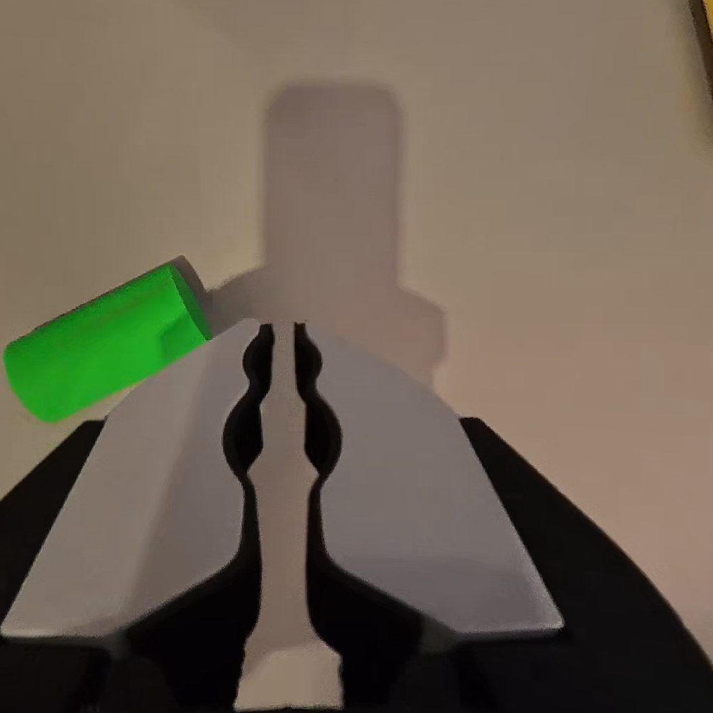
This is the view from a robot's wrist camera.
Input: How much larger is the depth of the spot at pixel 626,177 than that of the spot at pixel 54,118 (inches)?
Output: About 1.4in.
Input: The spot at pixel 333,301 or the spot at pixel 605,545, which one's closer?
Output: The spot at pixel 605,545.
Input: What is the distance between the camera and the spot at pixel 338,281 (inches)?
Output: About 8.3in.
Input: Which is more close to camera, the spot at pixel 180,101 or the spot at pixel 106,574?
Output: The spot at pixel 106,574.
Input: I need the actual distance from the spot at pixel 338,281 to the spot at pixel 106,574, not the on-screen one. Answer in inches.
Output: About 6.1in.
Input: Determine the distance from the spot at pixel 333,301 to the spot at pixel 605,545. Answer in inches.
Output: About 5.7in.
